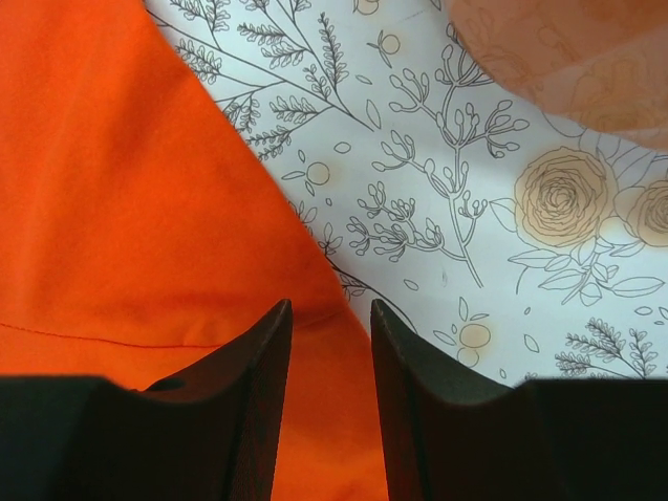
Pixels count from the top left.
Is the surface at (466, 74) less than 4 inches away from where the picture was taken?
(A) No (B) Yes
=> A
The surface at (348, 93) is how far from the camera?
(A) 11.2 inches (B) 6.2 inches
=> B
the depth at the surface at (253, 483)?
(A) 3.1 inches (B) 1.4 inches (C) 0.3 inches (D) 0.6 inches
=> A
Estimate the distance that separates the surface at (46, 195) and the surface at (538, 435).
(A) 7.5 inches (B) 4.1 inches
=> A
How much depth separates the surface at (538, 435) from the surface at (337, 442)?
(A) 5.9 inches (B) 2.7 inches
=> A
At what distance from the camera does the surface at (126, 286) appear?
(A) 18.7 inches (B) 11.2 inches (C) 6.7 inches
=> C
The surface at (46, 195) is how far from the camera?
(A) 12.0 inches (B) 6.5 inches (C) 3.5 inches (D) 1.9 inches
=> B
